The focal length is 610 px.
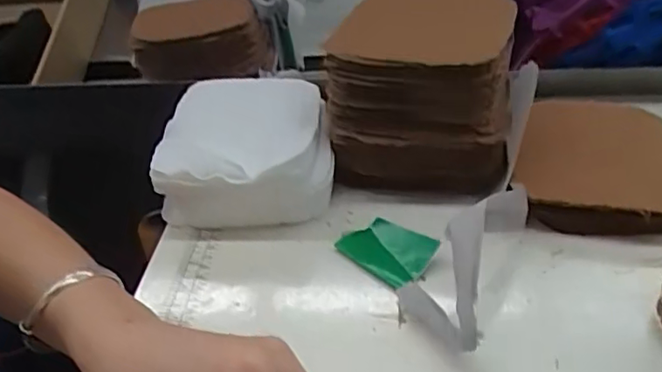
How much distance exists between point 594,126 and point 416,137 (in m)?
0.149

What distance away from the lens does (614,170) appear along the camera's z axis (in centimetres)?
45.7

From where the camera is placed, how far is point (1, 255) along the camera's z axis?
0.322 m

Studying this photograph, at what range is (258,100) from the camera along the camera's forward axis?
0.493 m

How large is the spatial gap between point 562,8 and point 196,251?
0.424 m

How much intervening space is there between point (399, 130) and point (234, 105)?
14.3cm

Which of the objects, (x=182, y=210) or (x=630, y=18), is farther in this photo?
(x=630, y=18)

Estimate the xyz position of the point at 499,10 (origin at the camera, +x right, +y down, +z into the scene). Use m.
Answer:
(0.152, -0.158, 0.549)

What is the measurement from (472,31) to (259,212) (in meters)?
0.309

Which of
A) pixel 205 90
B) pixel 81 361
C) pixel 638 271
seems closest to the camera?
pixel 81 361

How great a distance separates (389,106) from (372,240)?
9.3 cm

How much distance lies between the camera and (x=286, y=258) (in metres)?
0.411

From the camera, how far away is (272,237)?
43.1 centimetres

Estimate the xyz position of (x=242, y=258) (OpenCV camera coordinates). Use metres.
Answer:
(-0.060, 0.049, 0.412)

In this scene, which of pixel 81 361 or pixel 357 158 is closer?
pixel 81 361

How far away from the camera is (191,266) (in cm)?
40.7

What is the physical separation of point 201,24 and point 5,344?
56.3 centimetres

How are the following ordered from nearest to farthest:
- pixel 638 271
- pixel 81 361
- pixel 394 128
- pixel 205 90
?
1. pixel 81 361
2. pixel 638 271
3. pixel 394 128
4. pixel 205 90

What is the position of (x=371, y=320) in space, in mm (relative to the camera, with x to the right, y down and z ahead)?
(24, 80, 363)

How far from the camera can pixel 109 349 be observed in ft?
0.879

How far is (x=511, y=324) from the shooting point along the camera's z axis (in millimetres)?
376

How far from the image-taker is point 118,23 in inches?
34.23

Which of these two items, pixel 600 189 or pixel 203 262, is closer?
pixel 203 262
